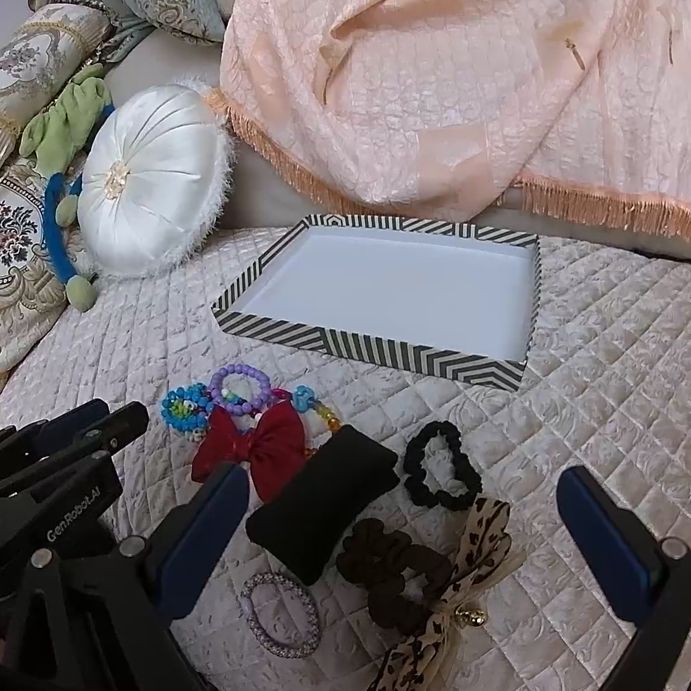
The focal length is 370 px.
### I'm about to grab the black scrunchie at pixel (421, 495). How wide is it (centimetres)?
4.9 cm

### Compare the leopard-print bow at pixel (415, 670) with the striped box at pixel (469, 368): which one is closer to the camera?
the leopard-print bow

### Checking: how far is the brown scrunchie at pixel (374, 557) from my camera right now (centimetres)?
20.3 cm

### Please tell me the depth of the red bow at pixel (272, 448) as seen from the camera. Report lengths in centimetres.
26.6 cm

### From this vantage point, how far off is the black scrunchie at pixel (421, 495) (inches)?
9.5 in

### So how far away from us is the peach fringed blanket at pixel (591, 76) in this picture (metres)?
0.336 m

